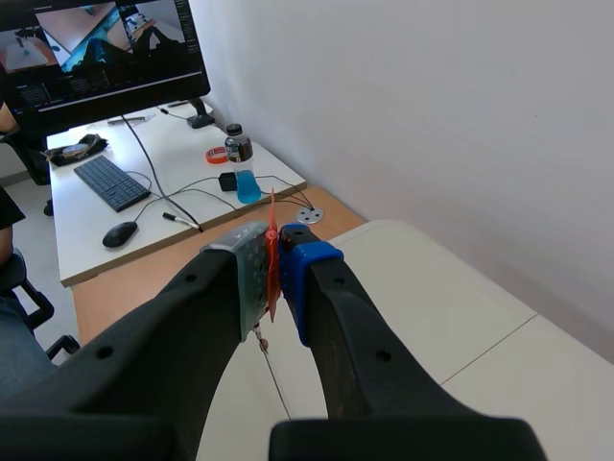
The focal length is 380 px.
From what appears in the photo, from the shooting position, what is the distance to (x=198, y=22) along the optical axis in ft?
4.925

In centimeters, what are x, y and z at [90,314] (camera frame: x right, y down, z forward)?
(-48.4, 18.8, 81.2)

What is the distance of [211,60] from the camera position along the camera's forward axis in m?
1.535

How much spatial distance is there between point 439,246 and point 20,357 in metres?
1.065

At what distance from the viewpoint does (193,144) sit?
4.676 feet

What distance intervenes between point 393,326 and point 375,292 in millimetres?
58

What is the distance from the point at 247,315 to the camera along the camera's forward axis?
113mm

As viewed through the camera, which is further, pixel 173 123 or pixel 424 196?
pixel 173 123

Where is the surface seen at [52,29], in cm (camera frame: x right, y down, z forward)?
(-74.9, -57.4, 106.6)

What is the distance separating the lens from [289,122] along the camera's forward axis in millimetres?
1146

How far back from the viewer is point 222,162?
4.201 feet

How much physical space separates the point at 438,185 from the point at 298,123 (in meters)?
0.529

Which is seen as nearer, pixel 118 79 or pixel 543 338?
pixel 543 338

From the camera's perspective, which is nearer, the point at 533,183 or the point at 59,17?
the point at 533,183

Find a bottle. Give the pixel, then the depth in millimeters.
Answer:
(238,168), 1035 millimeters

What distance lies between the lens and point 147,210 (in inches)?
43.10

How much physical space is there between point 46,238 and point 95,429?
2.721 m

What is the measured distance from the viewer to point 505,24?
48.6cm
